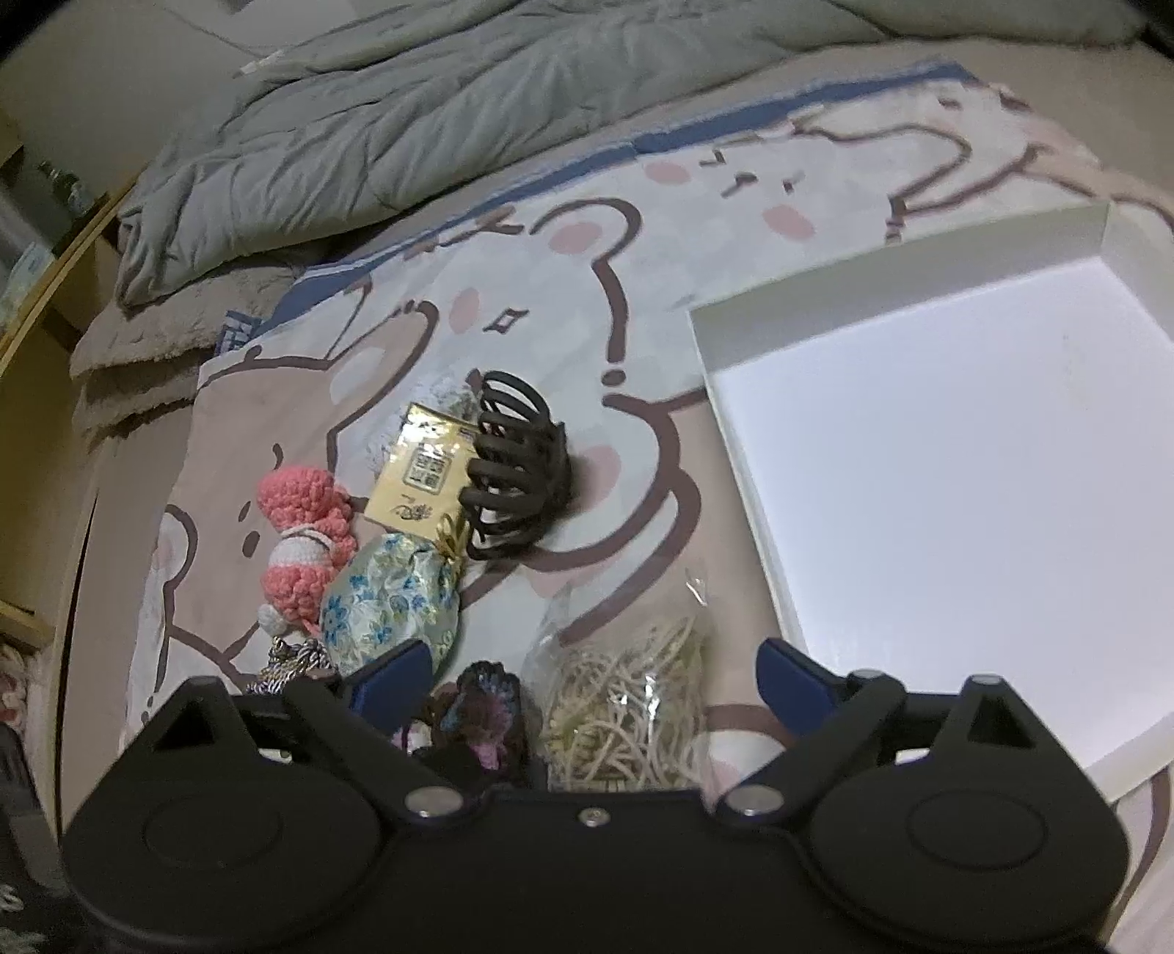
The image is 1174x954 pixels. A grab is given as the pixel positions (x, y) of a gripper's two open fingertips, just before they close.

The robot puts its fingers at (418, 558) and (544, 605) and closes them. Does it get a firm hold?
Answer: No

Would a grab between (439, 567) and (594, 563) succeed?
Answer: No

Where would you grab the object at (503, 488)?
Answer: [[470, 448], [597, 482]]

